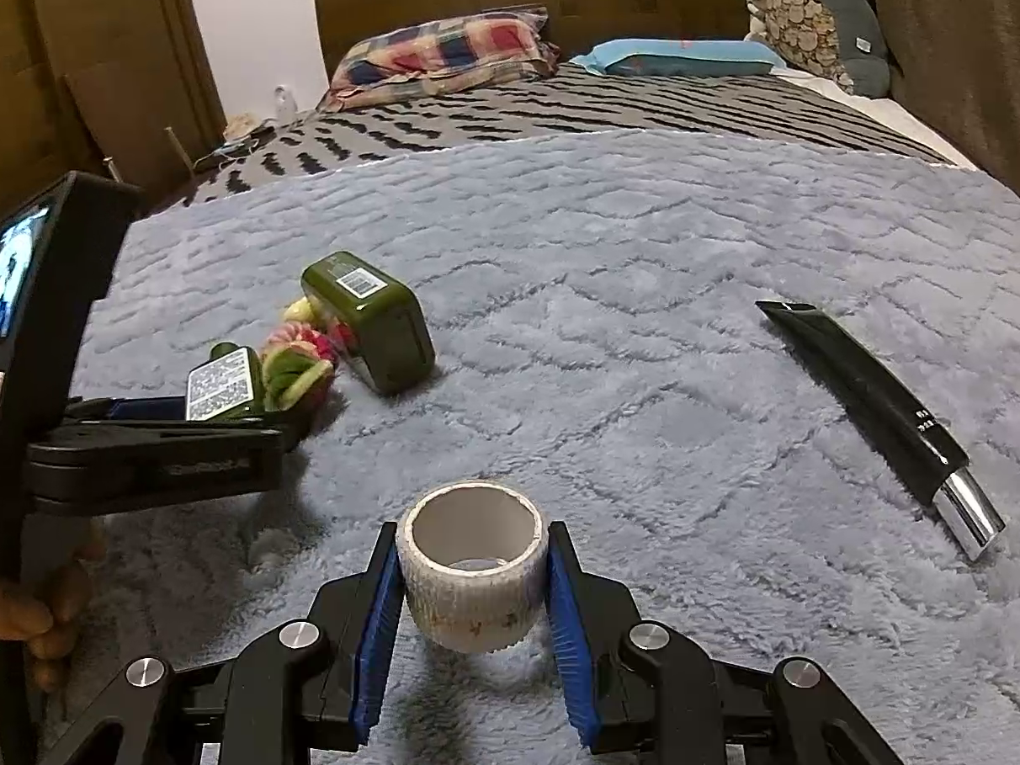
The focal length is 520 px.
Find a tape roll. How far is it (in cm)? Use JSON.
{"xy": [473, 576], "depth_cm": 9.5}
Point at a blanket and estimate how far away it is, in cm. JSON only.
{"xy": [637, 365], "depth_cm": 20.7}
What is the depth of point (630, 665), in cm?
7.1
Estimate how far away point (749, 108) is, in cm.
71.6
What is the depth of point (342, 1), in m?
1.341
